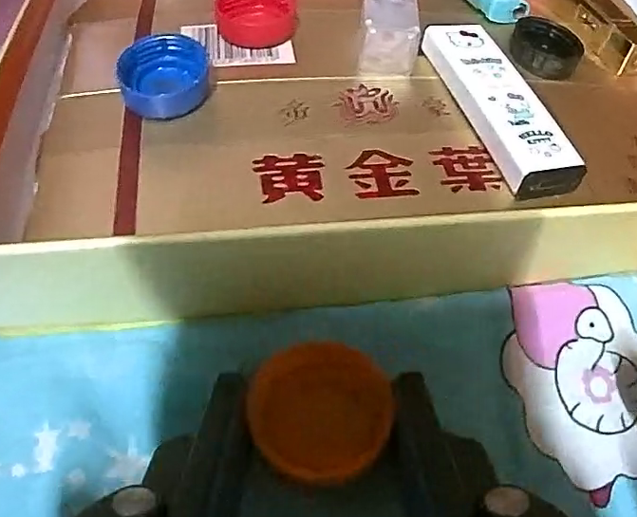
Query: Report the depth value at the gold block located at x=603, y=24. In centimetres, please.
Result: 22.1 centimetres
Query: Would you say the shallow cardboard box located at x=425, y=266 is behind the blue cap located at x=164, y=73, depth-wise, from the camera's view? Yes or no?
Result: no
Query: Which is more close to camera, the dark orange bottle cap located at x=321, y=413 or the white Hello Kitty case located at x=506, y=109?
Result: the dark orange bottle cap
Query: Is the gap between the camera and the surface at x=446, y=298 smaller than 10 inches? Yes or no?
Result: yes
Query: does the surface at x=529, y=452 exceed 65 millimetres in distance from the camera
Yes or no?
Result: yes
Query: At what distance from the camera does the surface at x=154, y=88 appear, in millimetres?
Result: 178 millimetres
